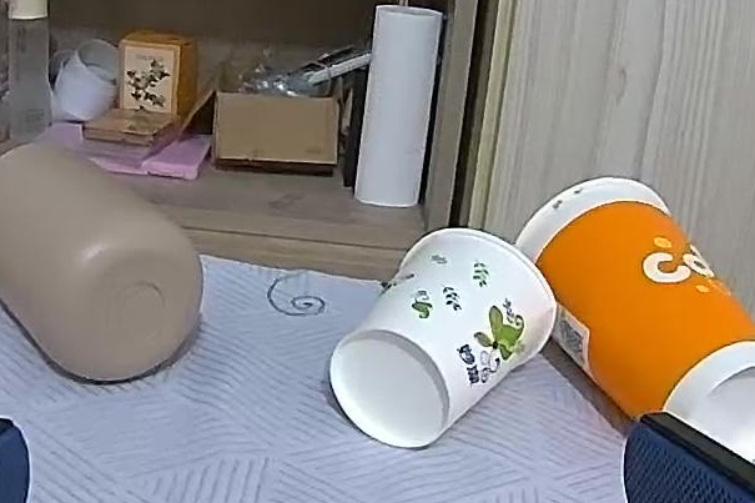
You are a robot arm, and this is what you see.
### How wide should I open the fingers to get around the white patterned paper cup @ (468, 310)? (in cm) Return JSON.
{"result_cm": 5.7}

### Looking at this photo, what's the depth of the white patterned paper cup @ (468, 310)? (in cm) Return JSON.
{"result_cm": 35.4}

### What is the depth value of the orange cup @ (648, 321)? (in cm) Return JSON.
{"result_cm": 35.9}

